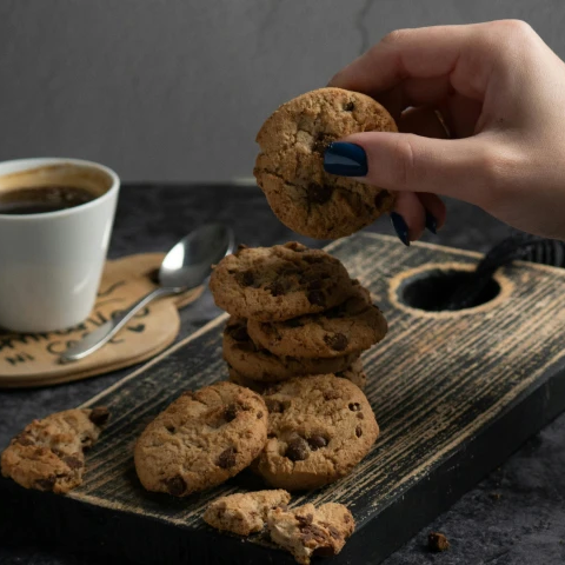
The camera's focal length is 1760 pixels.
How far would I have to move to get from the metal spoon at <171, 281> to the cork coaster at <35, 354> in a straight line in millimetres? 88 millimeters.
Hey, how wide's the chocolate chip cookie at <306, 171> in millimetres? 57 millimeters.
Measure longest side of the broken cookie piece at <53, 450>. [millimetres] 45 millimeters.
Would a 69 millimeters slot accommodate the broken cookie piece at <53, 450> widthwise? Yes.
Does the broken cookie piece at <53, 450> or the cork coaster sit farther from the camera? The cork coaster.
